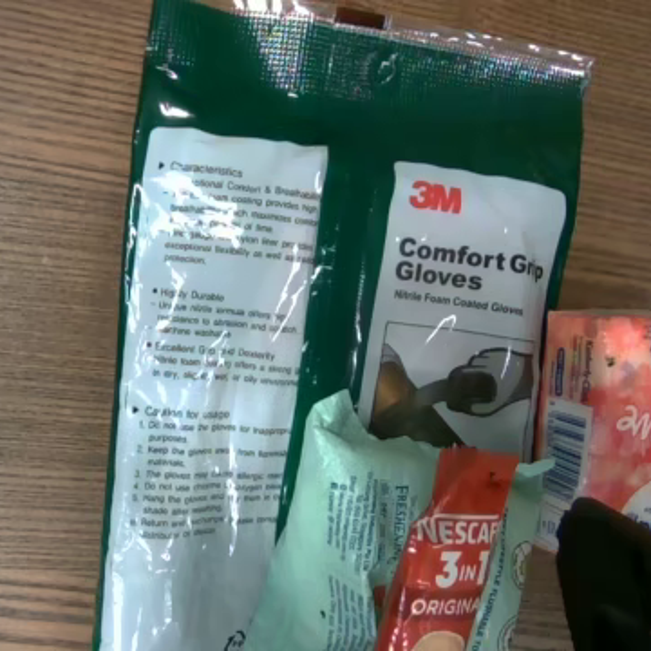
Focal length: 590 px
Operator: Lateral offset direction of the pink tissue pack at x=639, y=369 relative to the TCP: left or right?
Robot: I'm going with right.
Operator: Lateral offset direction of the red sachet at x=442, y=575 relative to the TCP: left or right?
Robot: I'm going with right.
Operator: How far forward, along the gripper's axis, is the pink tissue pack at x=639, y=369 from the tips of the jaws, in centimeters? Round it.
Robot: Still 7 cm.
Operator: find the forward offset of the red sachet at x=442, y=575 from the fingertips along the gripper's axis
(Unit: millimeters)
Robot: 23 mm from the fingertips.
